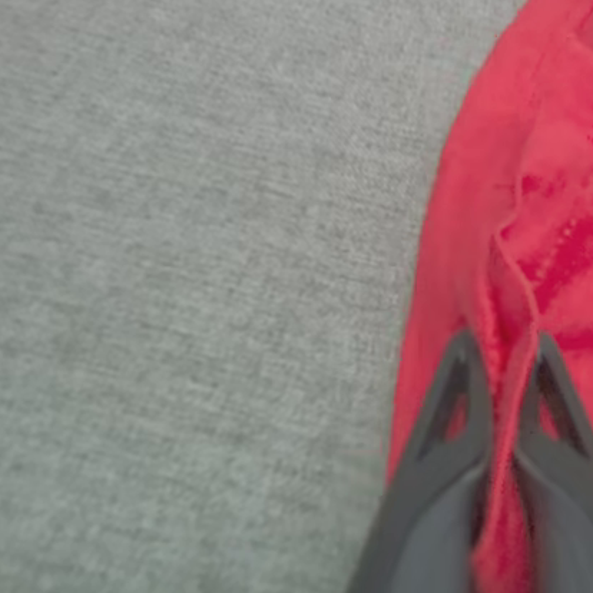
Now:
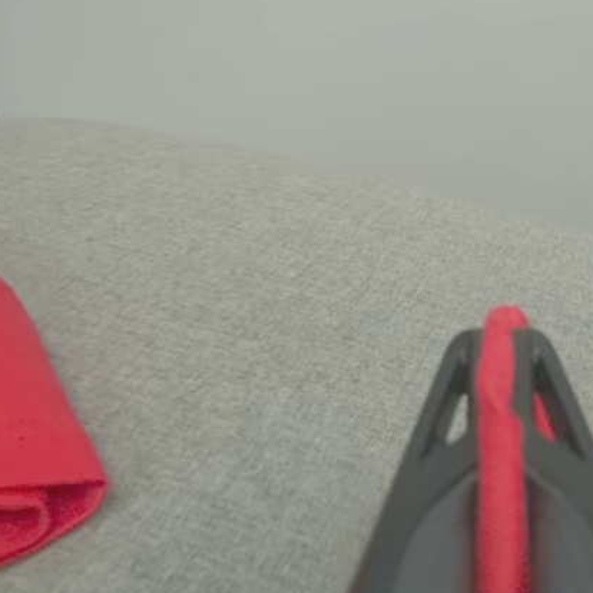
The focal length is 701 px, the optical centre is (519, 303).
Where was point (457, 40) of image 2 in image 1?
out of view
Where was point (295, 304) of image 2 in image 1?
out of view
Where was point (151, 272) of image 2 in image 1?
out of view
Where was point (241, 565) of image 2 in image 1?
out of view
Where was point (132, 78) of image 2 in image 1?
out of view
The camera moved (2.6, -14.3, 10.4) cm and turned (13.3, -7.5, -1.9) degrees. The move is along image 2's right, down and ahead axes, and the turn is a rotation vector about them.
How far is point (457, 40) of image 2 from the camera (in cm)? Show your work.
Same point in image 1: out of view, so can't triangulate
Depth ~ 53.1 cm
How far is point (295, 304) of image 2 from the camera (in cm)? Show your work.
Same point in image 1: out of view, so can't triangulate
Depth ~ 21.3 cm
